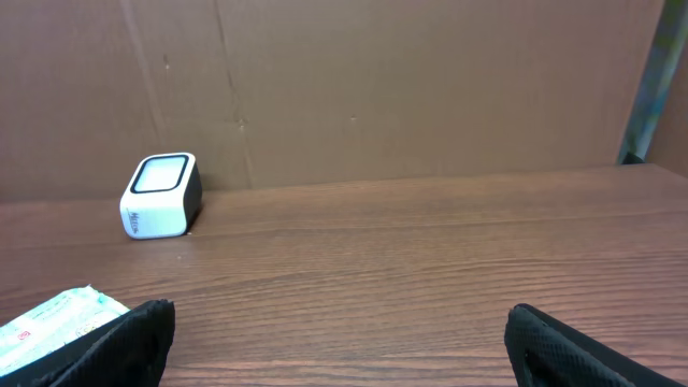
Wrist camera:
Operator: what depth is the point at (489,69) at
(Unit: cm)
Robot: About 55.9 cm from the camera.
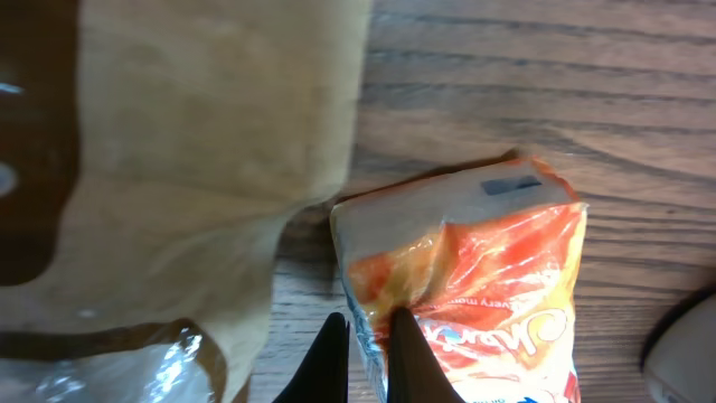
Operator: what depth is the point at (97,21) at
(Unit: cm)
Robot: About 6.3 cm from the camera.
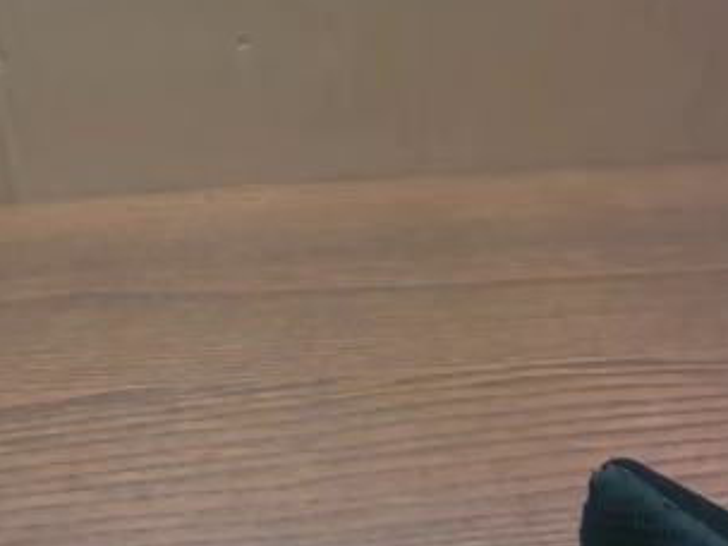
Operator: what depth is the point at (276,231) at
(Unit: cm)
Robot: About 56.0 cm from the camera.
